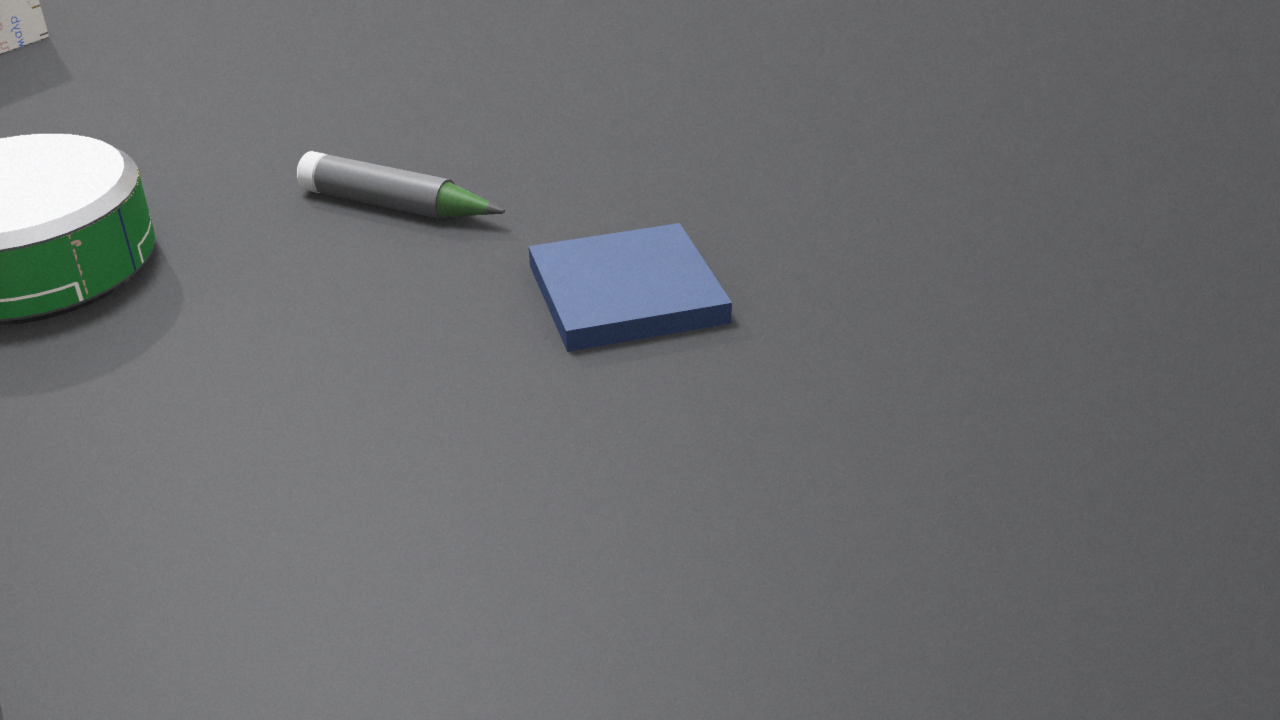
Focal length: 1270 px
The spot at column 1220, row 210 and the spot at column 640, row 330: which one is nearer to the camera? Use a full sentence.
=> When the spot at column 1220, row 210 and the spot at column 640, row 330 are compared by distance to the camera, the closer is the spot at column 640, row 330.
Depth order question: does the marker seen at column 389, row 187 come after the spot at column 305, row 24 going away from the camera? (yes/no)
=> No.
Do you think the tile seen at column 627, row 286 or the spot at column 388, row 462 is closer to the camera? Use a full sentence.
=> Comparing the tile seen at column 627, row 286 with the spot at column 388, row 462, the nearer to the camera is the spot at column 388, row 462.
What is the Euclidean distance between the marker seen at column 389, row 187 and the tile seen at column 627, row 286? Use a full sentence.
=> The real-world distance between the marker seen at column 389, row 187 and the tile seen at column 627, row 286 is approximately 0.114 m.
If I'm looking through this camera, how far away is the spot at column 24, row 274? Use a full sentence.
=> In this image, the depth of the spot at column 24, row 274 is roughly 0.421 m.
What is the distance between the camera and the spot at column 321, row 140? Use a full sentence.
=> Seen from the camera, the spot at column 321, row 140 lies at a depth of 0.549 m.
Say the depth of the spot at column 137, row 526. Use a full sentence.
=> As far as I can tell, the spot at column 137, row 526 is 0.350 m from the camera.
